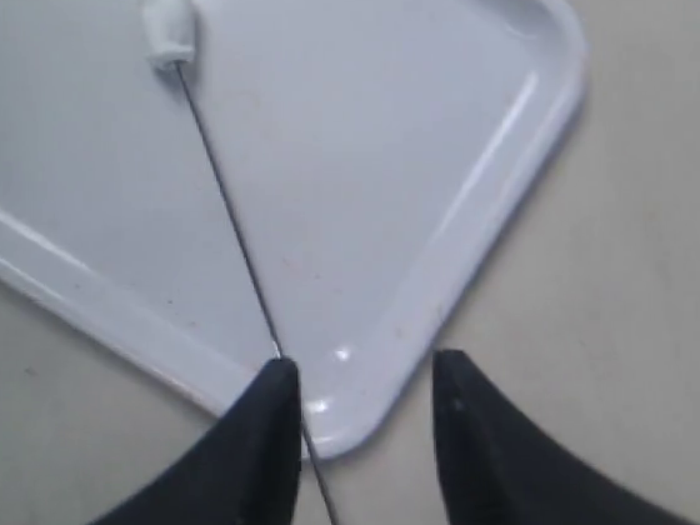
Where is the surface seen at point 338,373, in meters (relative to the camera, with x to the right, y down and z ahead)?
(-0.004, 0.041, 0.232)

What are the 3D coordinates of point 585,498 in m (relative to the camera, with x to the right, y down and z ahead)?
(0.026, 0.026, 0.070)

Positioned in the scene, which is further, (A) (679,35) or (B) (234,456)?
(A) (679,35)

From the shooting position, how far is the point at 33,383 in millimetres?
227

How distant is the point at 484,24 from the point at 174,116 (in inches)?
4.81

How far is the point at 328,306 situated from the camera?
23.2 centimetres

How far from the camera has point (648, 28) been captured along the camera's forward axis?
0.24 m

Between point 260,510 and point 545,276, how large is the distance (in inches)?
7.14

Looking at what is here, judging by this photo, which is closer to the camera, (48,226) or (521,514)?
(521,514)

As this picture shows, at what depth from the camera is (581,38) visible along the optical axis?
239 millimetres

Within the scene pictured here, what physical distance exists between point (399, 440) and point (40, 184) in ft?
0.53

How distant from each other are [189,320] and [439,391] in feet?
0.46

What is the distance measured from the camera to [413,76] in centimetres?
23.3

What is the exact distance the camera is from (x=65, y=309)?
227 millimetres

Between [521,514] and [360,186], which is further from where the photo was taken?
[360,186]

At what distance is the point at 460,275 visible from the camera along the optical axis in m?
0.23

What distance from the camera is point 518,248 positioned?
0.24 metres

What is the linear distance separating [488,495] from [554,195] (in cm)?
17.9

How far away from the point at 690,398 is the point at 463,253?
0.11 metres

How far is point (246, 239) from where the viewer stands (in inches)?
9.07

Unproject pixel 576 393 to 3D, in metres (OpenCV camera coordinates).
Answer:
(0.088, 0.050, 0.241)
